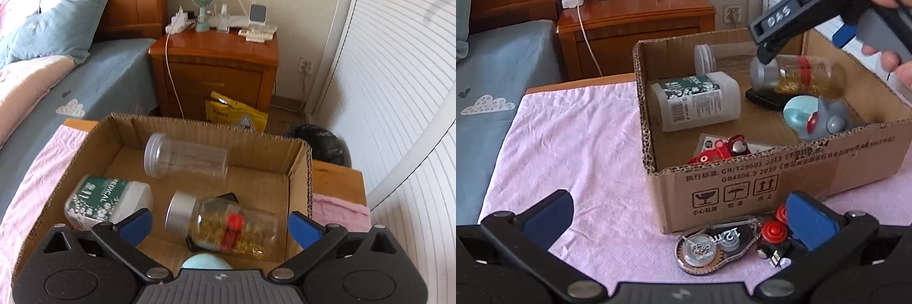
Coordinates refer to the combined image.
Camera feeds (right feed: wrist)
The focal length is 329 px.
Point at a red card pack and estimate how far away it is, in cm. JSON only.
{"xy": [720, 152], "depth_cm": 24.1}
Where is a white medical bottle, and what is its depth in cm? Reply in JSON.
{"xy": [696, 102], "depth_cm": 31.9}
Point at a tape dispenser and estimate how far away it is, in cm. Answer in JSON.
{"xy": [715, 244], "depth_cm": 23.9}
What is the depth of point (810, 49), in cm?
43.9
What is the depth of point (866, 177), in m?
0.269
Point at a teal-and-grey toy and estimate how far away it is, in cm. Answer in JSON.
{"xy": [815, 116], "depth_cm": 28.8}
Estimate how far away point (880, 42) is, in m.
0.212
